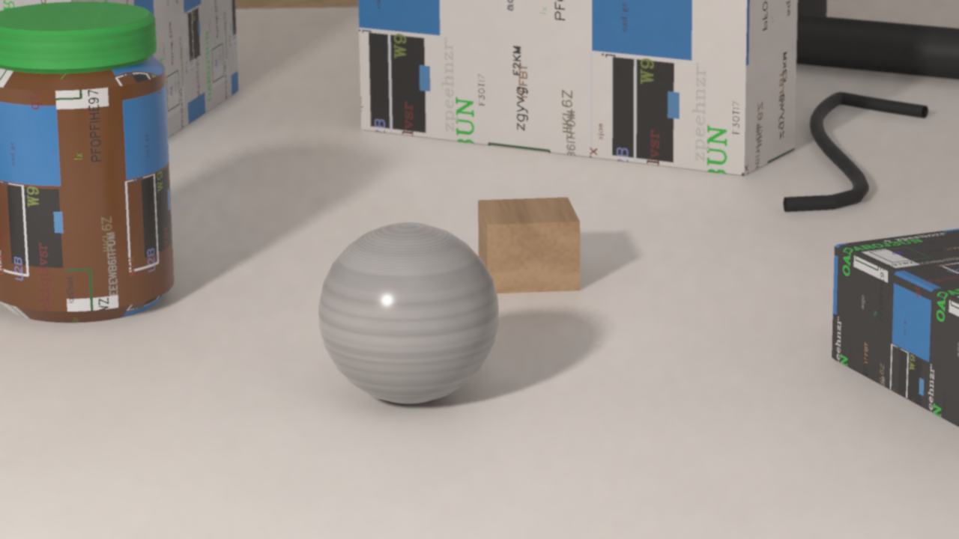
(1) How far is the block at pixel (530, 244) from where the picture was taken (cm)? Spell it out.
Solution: One hundred centimetres
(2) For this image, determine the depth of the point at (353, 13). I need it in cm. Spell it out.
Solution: One hundred fifty-five centimetres
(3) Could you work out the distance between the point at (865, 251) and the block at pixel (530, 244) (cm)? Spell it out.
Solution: Fourteen centimetres
